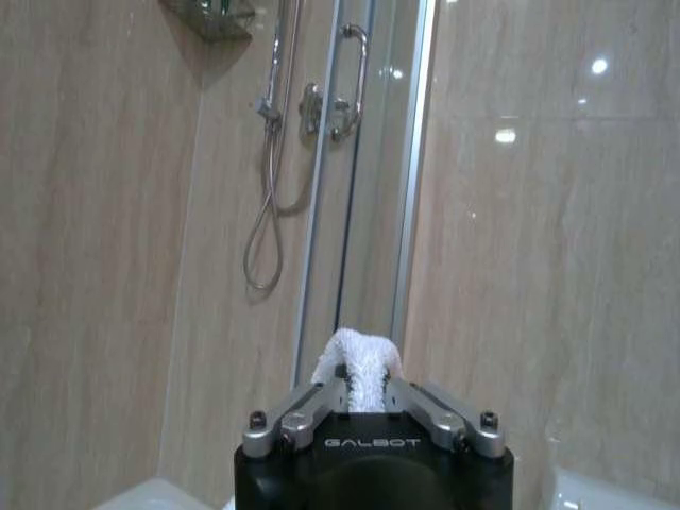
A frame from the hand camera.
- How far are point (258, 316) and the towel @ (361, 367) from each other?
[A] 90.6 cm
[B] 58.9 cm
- [A] 90.6 cm
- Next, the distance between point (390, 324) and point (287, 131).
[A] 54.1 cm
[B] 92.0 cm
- [A] 54.1 cm
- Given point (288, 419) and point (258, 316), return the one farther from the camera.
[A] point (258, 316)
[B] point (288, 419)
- [A] point (258, 316)
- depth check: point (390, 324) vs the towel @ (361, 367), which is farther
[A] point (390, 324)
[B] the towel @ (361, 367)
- [A] point (390, 324)
